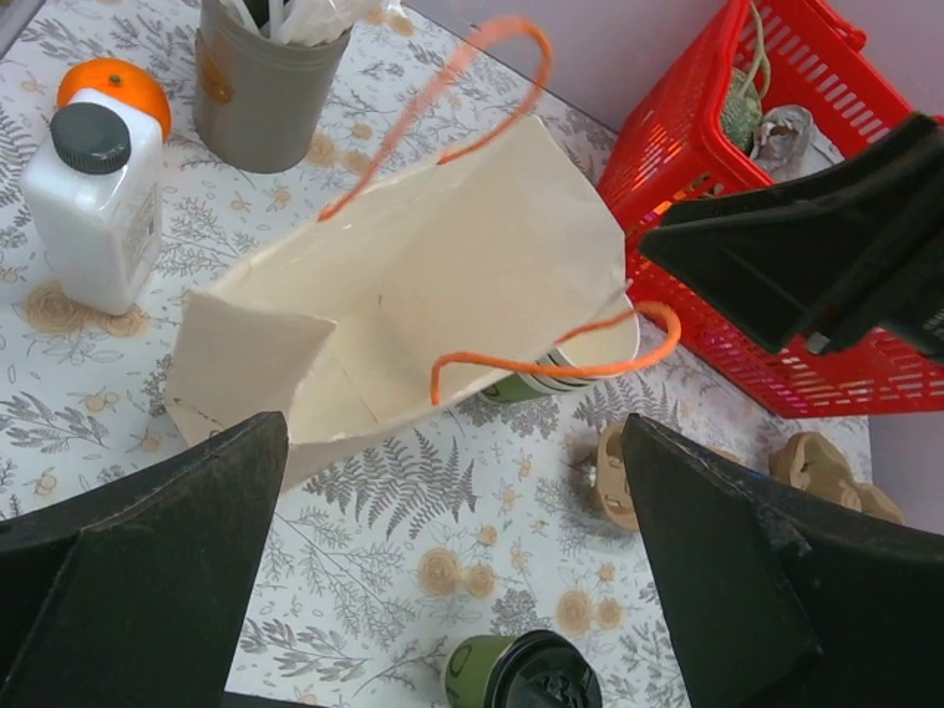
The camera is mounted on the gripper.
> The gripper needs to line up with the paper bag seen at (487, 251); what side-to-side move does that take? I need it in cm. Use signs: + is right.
1.7
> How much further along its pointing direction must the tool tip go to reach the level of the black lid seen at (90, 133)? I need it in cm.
19.6
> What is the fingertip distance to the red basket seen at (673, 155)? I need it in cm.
44.9
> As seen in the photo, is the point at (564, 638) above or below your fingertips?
below
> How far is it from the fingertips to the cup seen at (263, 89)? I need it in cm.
38.5
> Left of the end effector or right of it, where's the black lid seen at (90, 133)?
left
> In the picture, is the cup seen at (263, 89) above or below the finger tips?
above
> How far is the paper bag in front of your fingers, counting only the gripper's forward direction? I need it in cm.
19.8
